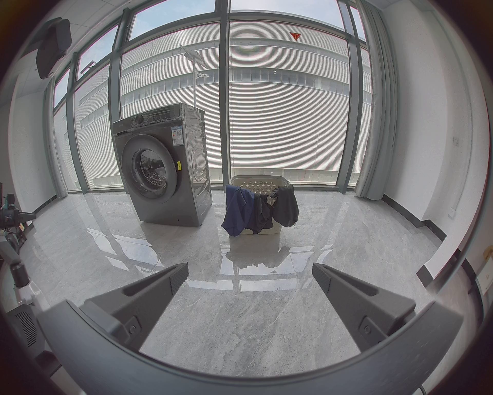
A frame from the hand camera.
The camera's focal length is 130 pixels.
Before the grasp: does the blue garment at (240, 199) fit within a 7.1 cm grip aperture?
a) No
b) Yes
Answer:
a
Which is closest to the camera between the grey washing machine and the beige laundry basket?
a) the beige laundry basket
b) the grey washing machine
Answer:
b
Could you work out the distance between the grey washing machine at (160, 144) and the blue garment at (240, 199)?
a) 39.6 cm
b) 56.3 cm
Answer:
b
